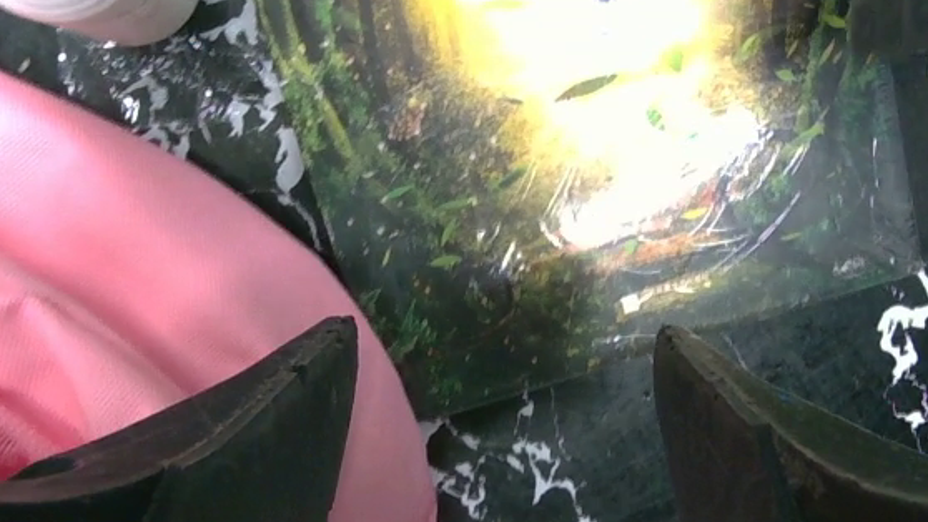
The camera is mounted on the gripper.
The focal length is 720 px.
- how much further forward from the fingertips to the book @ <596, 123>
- I'd say 0.066m.
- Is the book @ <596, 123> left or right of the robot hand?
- The book @ <596, 123>? right.
